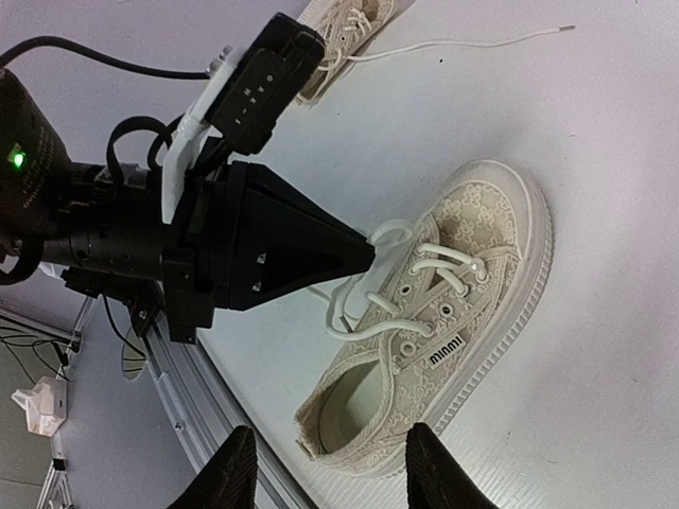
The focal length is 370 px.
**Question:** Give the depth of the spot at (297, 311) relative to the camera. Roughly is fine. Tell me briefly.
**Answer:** Estimated at 349 mm.

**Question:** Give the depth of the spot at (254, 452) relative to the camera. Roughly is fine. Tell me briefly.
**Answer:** Estimated at 91 mm.

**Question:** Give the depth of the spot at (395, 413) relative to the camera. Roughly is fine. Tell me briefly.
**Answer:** Estimated at 189 mm.

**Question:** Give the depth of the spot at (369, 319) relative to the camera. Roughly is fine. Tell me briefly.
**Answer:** Estimated at 230 mm.

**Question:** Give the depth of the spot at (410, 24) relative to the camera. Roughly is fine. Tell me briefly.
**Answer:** Estimated at 435 mm.

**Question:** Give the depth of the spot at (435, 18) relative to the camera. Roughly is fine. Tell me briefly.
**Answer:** Estimated at 410 mm.

